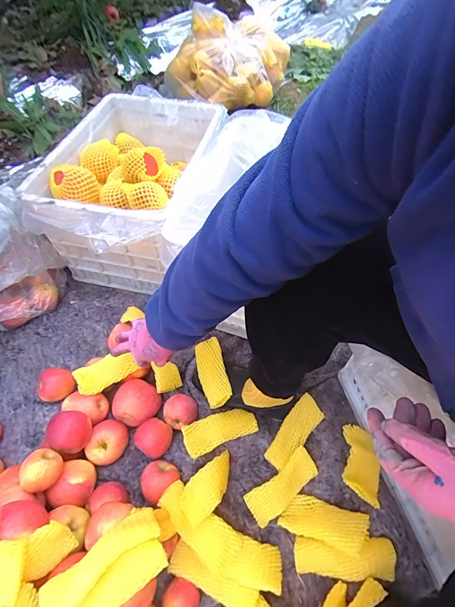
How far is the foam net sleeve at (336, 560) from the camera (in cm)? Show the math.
Edge pixels: (294, 559), (396, 559)
True span ≈ 16.4 cm
Span in the image = 396 − 294 = 102 px
Focal length ≈ 310 px
Distance = focal length × true span ÷ span in the image = 310 × 16.4 ÷ 102 = 49.8 cm
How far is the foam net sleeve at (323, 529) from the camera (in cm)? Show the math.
Edge pixels: (287, 507), (368, 537)
True span ≈ 15.0 cm
Span in the image = √((368 − 287)² + (537 − 507)²) = 86 px
Distance = focal length × true span ÷ span in the image = 310 × 15.0 ÷ 86 = 54.1 cm
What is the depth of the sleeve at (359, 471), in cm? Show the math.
Edge pixels: (345, 424), (378, 508)
True span ≈ 17.0 cm
Span in the image = √((378 − 345)² + (508 − 424)²) = 90 px
Distance = focal length × true span ÷ span in the image = 310 × 17.0 ÷ 90 = 58.6 cm
